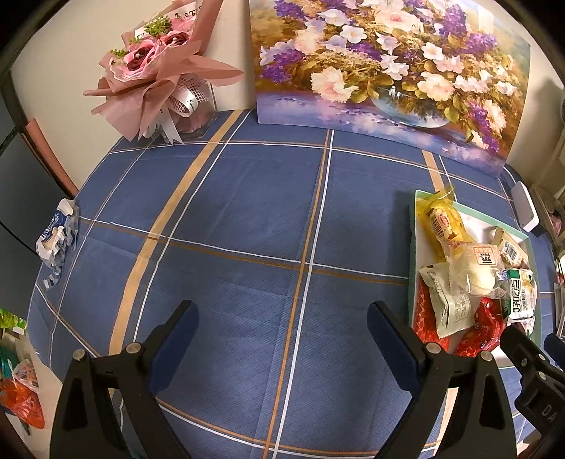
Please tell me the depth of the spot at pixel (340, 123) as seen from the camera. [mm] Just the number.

375

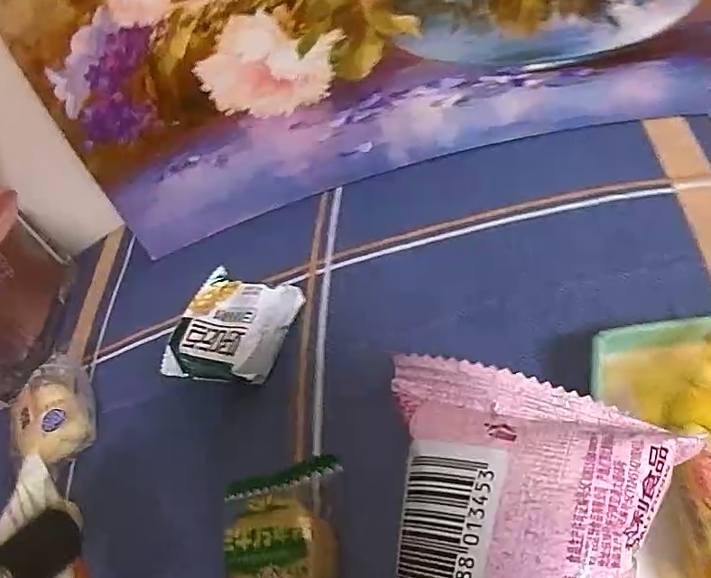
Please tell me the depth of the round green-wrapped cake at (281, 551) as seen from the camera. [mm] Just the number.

204

